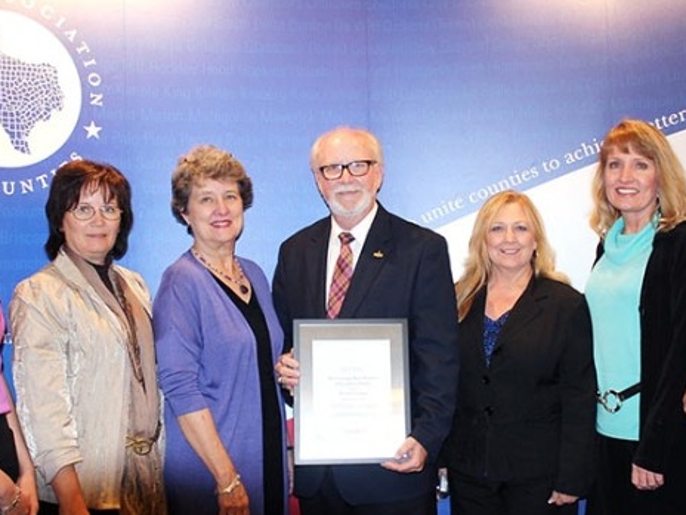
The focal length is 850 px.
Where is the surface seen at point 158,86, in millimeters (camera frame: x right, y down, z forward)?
(-953, -884, 4419)

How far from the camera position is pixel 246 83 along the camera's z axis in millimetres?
4479

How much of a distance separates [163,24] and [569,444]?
113 inches

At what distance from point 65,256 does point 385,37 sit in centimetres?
210

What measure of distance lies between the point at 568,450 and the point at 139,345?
70.9 inches

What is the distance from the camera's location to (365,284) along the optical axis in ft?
11.2

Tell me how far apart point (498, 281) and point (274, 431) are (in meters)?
1.19

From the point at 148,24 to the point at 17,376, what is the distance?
2044 mm

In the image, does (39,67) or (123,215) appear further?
(39,67)

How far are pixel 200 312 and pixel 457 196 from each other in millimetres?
1778

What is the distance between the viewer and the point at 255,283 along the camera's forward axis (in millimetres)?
3670

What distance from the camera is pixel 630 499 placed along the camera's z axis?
349 cm

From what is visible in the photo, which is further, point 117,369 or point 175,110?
point 175,110

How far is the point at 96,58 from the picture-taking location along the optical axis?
437 centimetres

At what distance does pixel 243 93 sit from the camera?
447 cm

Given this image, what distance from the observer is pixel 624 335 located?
3.56m

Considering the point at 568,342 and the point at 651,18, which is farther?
the point at 651,18

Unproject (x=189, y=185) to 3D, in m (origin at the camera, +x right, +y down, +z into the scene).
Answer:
(-0.64, -0.30, 3.59)

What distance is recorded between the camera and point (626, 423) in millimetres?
3530

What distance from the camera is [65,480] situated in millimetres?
3236

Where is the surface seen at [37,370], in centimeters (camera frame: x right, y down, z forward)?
(-115, 43, 322)
